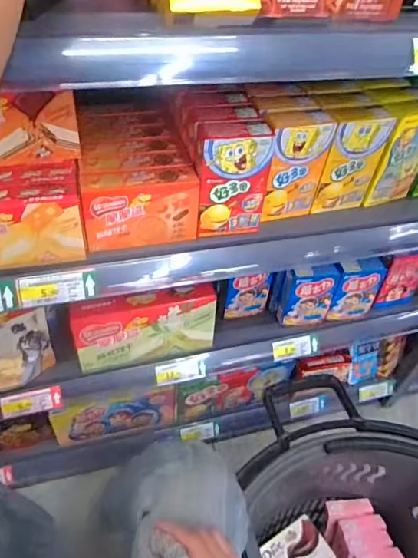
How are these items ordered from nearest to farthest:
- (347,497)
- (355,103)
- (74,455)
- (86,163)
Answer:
(86,163)
(355,103)
(347,497)
(74,455)

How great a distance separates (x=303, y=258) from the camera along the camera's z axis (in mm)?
725

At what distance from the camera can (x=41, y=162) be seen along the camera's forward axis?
1.715 feet

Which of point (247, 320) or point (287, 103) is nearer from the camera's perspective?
point (287, 103)

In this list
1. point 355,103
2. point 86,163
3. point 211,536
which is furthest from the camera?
point 355,103

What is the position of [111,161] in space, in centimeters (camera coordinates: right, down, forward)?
(-12.7, -15.3, 54.2)

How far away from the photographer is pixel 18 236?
0.493 metres

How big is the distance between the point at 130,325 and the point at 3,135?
0.332 metres

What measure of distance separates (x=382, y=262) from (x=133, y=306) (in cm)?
44.3

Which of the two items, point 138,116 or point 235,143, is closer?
point 235,143

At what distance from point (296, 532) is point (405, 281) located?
1.670ft

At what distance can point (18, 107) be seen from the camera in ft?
1.553

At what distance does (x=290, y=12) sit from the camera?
0.393m

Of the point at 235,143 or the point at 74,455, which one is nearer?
the point at 235,143

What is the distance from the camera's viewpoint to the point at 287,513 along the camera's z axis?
854 mm

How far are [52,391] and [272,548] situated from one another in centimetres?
47.3

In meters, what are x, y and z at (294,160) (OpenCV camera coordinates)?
(0.113, -0.159, 0.568)

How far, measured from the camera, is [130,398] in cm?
86.5

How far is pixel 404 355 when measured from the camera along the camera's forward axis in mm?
1115

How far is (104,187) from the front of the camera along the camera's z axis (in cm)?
49.6

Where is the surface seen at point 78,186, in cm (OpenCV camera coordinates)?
(-15.6, -11.1, 49.9)

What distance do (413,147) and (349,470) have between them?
1.786 feet

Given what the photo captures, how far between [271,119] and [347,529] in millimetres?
717
